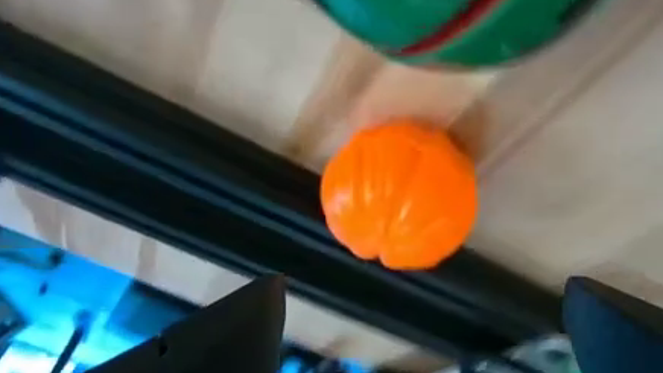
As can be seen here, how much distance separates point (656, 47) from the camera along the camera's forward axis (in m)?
0.123

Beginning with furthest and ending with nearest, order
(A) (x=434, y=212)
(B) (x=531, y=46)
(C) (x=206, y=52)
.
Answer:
1. (C) (x=206, y=52)
2. (A) (x=434, y=212)
3. (B) (x=531, y=46)

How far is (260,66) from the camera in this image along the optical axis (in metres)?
0.169

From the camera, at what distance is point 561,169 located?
0.164m

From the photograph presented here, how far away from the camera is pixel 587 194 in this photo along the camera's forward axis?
0.169m

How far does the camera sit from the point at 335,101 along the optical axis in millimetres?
171

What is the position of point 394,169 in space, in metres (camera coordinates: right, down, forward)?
(0.019, -0.005, 0.146)

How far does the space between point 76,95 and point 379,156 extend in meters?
0.108

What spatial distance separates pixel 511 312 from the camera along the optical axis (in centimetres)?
20.5

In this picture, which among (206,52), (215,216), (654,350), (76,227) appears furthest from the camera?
(76,227)

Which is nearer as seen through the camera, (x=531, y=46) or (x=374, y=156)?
(x=531, y=46)

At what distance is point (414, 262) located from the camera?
15.8cm

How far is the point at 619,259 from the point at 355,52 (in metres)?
0.137

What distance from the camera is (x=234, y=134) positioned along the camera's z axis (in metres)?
0.196

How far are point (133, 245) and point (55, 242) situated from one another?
6.6cm

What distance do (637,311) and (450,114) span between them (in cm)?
9.3

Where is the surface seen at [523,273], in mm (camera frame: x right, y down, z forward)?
(88, 40, 216)

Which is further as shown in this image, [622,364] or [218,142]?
[218,142]

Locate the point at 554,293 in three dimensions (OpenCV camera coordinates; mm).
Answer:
(104, 50, 218)

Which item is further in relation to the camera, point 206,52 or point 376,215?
point 206,52

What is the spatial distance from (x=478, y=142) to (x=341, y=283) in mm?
106

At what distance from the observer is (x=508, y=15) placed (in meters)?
0.084

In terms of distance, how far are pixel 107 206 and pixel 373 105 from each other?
0.425ft
